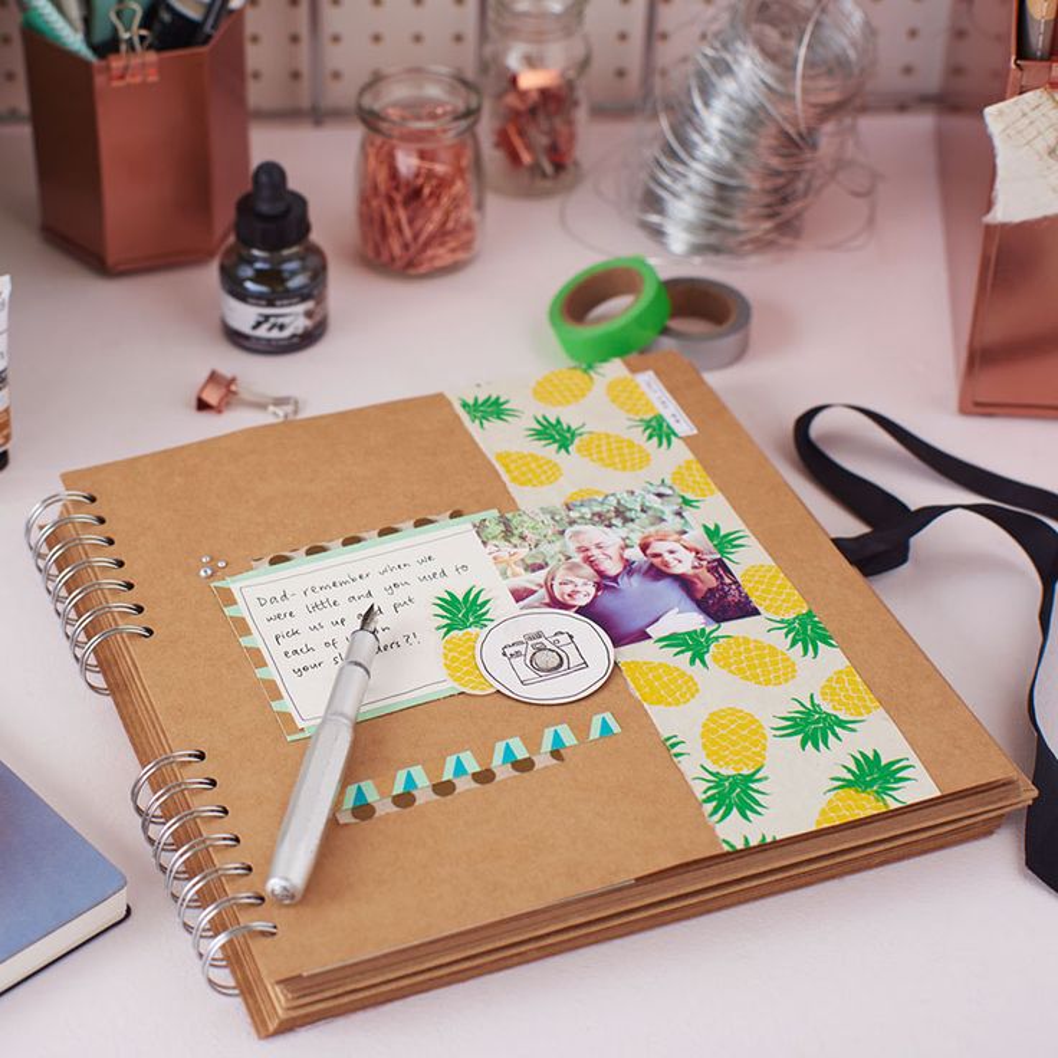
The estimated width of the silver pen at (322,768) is 1.2 cm.
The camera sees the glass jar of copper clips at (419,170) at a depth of 98.7 cm.
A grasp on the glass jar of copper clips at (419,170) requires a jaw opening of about 4.9 cm.
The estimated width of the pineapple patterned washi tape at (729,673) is 6.0 cm.
